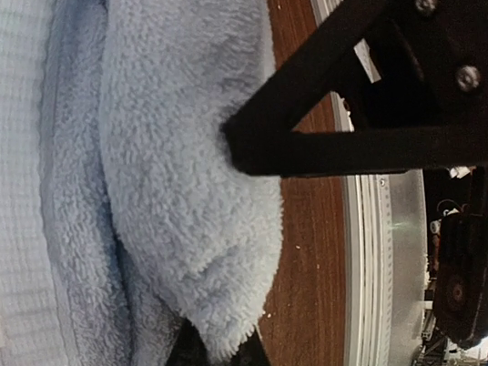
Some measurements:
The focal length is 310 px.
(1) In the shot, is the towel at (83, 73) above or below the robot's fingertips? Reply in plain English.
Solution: In the shot, the towel at (83, 73) is above the robot's fingertips.
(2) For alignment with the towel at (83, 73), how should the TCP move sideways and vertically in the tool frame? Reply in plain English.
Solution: Go 4.1 cm left and 7.8 cm up.
